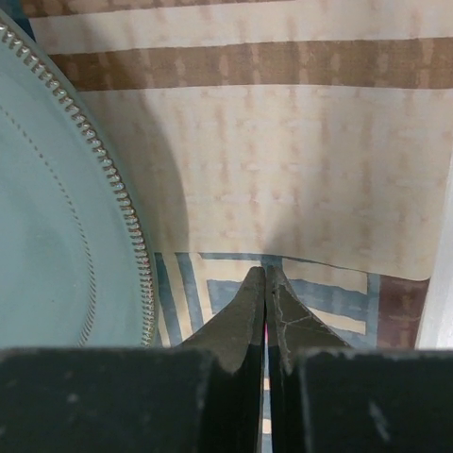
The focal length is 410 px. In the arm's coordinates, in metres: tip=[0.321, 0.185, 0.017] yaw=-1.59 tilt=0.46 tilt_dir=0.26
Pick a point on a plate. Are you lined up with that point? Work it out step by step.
Plate: pixel (11, 263)
Spot straight below the gripper: (267, 264)
Offset right in the picture: about -0.102 m
Offset up in the picture: about -0.004 m
Picture right, in the arm's axes = (cos(yaw), sin(yaw)) = (cos(-1.59), sin(-1.59)) = (-0.019, -1.000)
Picture up, in the arm's axes = (-sin(yaw), cos(yaw)) = (1.000, -0.019)
Move = offset right * picture right + offset up * picture up = -0.102 * (-0.019, -1.000) + (-0.004) * (1.000, -0.019) = (-0.002, 0.102) m
Target = tip + move = (0.321, 0.185) + (-0.002, 0.102) = (0.319, 0.287) m
Distance to move = sqrt((-0.002)^2 + 0.102^2) = 0.102 m
Lined up (within 0.02 m)? 0.102 >= 0.02, so no
